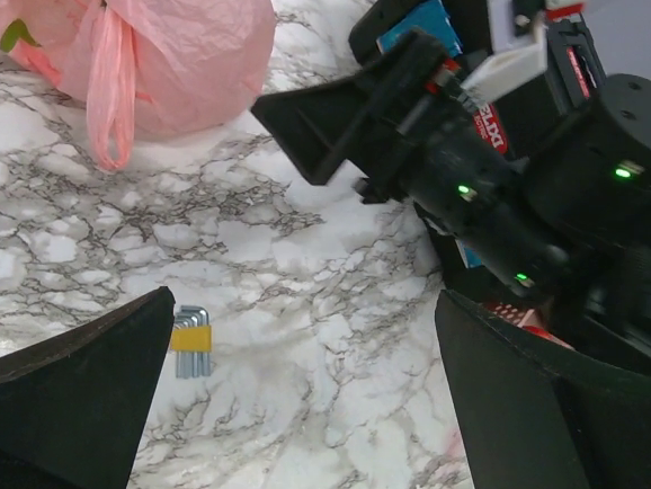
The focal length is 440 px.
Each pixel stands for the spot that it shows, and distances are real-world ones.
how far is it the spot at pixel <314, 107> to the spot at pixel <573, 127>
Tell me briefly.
Straight line: 140 mm.
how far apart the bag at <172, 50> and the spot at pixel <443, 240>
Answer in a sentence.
It's about 378 mm.
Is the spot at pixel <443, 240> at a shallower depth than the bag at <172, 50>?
no
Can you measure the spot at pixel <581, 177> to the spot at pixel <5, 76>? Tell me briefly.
Roughly 404 mm in a straight line.
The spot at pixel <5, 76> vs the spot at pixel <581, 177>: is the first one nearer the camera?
no
